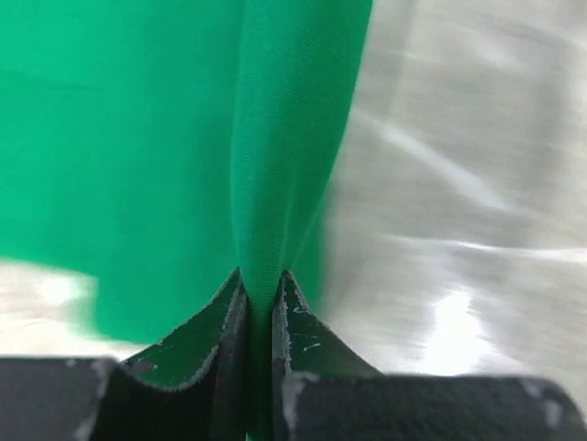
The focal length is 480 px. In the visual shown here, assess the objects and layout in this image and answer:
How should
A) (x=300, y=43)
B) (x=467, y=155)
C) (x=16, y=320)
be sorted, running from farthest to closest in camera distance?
(x=16, y=320) → (x=467, y=155) → (x=300, y=43)

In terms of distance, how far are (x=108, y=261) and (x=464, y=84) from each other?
0.586 feet

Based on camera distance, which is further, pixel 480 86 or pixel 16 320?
pixel 16 320

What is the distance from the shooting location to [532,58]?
203mm

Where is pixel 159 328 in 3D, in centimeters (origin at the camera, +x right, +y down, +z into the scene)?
(-6.3, 5.0, 22.3)

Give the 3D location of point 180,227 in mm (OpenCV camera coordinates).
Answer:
(-52, 3, 221)

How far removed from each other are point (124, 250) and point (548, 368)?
0.195 meters

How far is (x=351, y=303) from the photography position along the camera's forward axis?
8.40 inches

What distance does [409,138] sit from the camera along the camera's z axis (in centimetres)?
20.9

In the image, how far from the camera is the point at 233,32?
21.5cm

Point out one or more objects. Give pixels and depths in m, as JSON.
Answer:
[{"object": "green cloth", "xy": [79, 86], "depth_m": 0.225}]

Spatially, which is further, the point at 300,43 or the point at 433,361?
the point at 433,361

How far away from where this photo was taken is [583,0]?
0.200 meters

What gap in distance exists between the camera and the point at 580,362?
0.666 ft

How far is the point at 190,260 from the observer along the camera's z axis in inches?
8.67

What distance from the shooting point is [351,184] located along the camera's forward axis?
21.2 cm

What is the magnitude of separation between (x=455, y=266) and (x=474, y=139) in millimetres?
55

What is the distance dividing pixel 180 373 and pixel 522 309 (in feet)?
0.577
